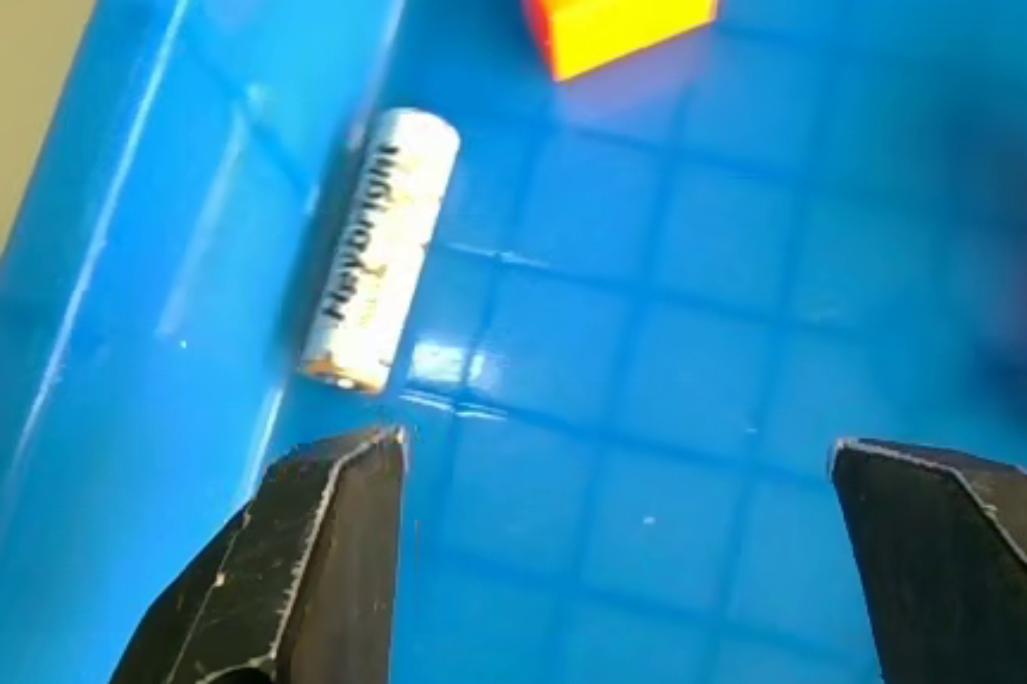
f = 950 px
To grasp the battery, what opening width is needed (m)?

0.013

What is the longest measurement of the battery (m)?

0.048

